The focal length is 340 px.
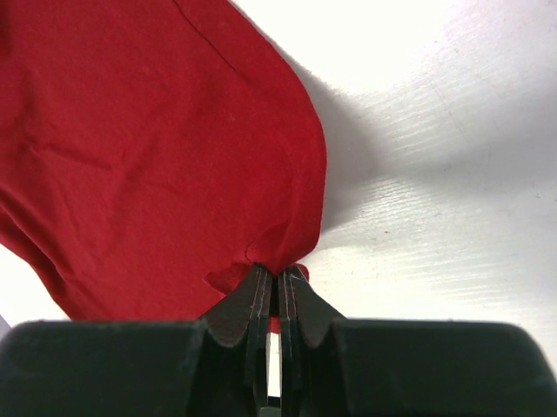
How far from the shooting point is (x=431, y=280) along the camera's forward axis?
0.626 ft

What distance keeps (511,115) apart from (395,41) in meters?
0.06

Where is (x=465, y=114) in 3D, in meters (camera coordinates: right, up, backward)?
(0.081, 0.040, -0.145)

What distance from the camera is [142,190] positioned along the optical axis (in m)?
0.25

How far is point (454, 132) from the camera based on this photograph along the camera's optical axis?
151 millimetres

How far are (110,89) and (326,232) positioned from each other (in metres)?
0.16

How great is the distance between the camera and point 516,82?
132mm

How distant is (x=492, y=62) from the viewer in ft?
0.44

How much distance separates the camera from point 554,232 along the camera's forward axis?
15.0cm

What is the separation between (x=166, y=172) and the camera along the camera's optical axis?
0.741ft

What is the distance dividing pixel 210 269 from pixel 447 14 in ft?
0.69

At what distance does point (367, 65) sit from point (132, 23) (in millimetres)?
129

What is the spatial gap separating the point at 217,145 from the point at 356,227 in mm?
94

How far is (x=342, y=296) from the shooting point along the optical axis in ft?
0.75

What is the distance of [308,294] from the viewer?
102mm

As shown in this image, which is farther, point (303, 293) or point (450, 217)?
point (450, 217)

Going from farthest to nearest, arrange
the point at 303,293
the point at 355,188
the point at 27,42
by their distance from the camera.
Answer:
the point at 27,42, the point at 355,188, the point at 303,293

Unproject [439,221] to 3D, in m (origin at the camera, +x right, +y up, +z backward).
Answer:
(0.082, -0.007, -0.173)

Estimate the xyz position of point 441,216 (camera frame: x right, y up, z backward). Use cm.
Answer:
(8.3, -0.5, -17.1)

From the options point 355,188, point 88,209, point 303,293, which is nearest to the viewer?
point 303,293

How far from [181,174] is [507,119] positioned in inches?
6.99

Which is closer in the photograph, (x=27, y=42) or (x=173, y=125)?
(x=173, y=125)

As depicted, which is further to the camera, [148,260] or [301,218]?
[148,260]
